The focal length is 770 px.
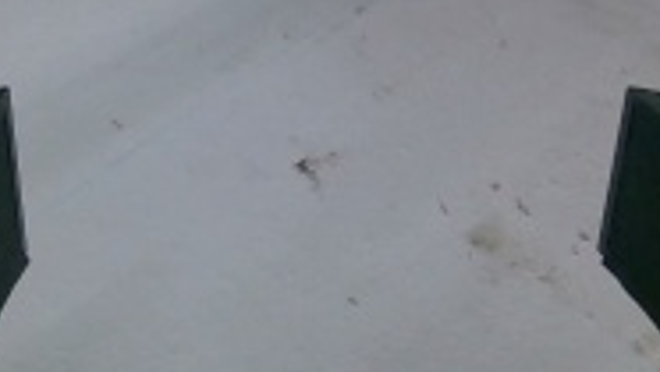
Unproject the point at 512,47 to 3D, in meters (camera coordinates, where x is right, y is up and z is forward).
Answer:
(0.058, 0.045, 0.255)

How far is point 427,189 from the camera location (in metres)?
0.213

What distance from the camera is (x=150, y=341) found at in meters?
0.177

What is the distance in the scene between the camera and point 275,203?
206mm

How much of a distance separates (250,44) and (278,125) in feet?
0.127

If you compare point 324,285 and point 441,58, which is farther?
point 441,58

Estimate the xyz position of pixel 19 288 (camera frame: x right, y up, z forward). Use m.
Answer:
(-0.076, -0.025, 0.183)

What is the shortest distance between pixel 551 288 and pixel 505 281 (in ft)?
0.035

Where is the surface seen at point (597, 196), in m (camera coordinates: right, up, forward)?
(0.071, -0.002, 0.215)

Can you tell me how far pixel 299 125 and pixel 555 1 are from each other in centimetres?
10.9

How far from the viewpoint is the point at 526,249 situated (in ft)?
0.662

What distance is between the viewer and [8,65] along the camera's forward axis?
236 mm

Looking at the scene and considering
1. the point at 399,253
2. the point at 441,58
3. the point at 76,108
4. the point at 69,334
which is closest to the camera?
the point at 69,334

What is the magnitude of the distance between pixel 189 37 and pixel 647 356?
160 mm

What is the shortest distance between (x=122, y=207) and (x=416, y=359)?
0.277ft

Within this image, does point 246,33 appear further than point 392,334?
Yes

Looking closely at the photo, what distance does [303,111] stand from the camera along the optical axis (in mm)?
229

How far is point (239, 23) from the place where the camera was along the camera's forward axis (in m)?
0.256

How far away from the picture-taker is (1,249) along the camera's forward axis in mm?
94

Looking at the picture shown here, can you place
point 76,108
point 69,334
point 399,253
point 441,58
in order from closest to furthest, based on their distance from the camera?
point 69,334 → point 399,253 → point 76,108 → point 441,58

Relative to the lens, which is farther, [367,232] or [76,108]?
[76,108]

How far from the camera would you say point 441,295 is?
19.1 centimetres

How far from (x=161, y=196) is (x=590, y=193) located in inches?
4.53
